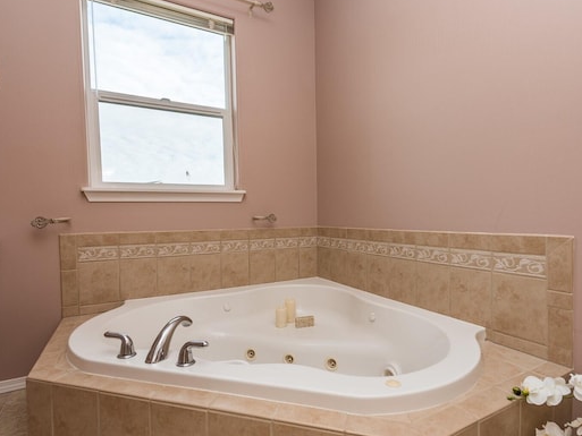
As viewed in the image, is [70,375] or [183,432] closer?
[183,432]

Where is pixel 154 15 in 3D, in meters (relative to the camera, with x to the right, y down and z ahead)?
(-0.81, -1.22, 1.96)

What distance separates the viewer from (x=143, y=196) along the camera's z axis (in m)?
1.90

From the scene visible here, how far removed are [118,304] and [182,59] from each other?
1.55 meters

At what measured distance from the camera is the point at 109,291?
1.82 meters

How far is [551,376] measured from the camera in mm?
1003

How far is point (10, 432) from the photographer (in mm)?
1379

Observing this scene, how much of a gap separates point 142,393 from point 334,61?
7.06 ft

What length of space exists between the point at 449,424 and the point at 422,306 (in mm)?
873

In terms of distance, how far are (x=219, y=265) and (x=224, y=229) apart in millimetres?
239

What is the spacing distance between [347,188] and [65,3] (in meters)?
1.86

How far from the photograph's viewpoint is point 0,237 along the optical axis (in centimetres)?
163

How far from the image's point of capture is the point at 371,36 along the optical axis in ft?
6.11

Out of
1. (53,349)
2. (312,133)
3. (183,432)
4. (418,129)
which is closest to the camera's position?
(183,432)

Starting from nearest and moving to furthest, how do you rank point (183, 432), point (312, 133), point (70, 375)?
point (183, 432) → point (70, 375) → point (312, 133)

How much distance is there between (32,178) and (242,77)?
1.33 metres

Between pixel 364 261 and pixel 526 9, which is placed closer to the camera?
pixel 526 9

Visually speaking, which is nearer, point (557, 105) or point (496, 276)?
point (557, 105)

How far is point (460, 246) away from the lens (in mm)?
1416

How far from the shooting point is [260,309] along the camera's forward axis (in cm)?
205

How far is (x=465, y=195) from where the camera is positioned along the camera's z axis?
1.40 m

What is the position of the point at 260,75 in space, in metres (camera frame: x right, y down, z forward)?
(-0.21, -0.98, 2.21)

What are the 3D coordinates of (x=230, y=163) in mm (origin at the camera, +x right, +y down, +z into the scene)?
(-403, -367, 2161)
